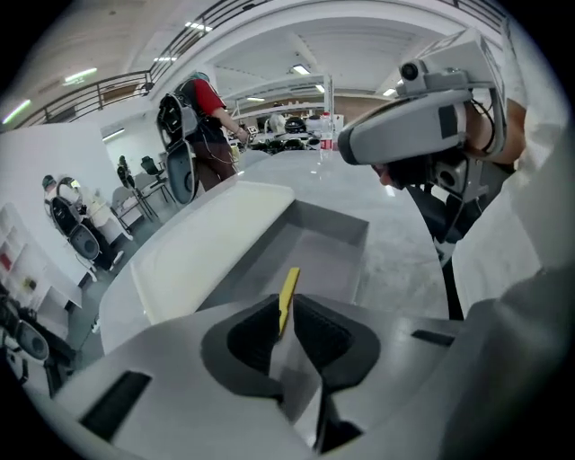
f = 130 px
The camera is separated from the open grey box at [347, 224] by 7.9 in.
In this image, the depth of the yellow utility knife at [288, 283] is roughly 6.6 in.
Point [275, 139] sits 82.2 in from the camera.
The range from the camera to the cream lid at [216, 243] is 6.2 in.
